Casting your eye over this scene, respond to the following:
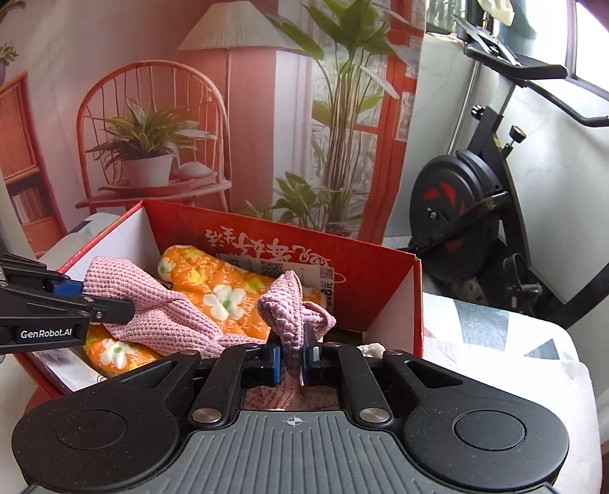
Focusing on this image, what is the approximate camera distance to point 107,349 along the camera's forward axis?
7.06 inches

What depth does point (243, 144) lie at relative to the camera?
0.678m

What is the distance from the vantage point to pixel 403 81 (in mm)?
612

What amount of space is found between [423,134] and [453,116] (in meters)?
0.197

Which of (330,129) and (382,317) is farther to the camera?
(330,129)

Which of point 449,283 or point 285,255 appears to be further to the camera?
point 449,283

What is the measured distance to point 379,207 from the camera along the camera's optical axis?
34.31 inches

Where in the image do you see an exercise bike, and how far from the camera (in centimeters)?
(476, 213), 76.1 centimeters

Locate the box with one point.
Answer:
(381, 274)

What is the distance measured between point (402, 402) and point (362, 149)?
30.56 inches

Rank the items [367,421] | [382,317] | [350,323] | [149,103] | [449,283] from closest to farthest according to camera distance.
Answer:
[367,421] < [382,317] < [350,323] < [149,103] < [449,283]

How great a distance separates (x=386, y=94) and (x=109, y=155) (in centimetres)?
75.8

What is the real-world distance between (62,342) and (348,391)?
15.1 centimetres

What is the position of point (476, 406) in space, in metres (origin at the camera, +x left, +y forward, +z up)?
(-0.045, 0.052, -0.034)

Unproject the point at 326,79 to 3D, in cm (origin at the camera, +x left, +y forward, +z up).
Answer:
(-8.7, 59.3, 46.2)

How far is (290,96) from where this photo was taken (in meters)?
0.612

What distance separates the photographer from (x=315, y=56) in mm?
549

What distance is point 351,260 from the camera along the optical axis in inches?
10.48

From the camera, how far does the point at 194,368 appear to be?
0.275 feet
